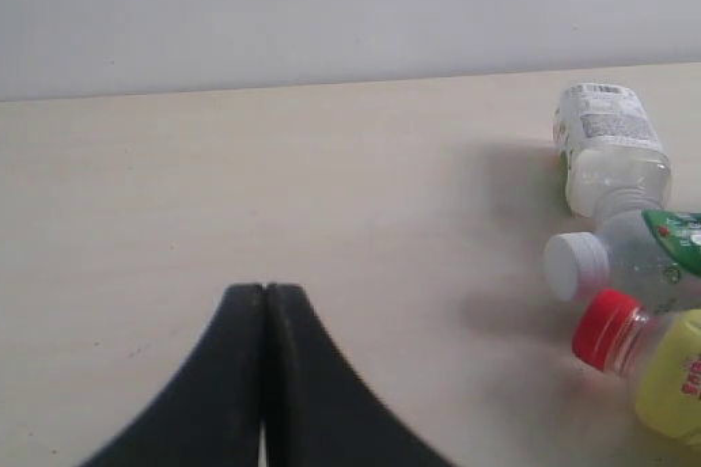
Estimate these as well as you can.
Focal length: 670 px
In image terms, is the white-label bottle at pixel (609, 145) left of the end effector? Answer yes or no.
No.
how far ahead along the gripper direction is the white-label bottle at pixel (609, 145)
0.342 metres.
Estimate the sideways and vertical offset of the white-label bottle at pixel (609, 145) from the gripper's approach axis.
Right 0.239 metres, then down 0.087 metres.
